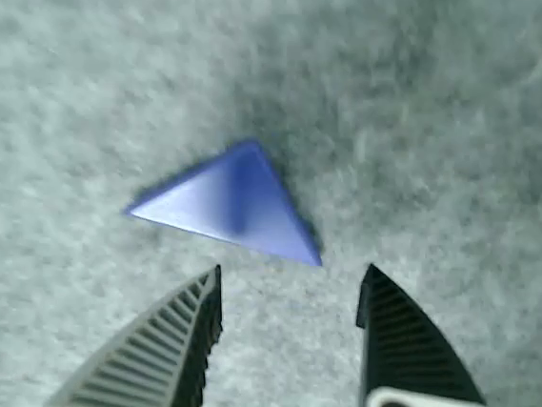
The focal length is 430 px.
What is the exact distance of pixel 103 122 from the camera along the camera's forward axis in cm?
12.5

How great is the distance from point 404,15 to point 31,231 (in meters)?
0.128

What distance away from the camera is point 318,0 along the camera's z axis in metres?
0.115

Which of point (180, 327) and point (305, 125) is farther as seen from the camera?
point (305, 125)

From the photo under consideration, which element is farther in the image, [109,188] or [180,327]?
[109,188]

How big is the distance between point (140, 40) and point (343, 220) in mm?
81

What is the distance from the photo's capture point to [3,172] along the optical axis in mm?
129

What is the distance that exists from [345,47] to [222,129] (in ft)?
0.135

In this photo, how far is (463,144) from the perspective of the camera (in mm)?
135

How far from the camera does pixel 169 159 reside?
131 mm

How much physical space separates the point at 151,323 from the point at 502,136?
0.376 feet

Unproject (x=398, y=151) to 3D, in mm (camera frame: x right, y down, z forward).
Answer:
(39, -16, 134)

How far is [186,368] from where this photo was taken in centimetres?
8.7

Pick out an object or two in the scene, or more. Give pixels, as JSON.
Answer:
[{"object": "blue triangle", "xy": [230, 204]}]

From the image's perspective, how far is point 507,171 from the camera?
0.458 ft

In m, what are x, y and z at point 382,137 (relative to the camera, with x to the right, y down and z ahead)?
(0.034, -0.020, 0.132)

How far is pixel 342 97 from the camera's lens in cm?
12.6
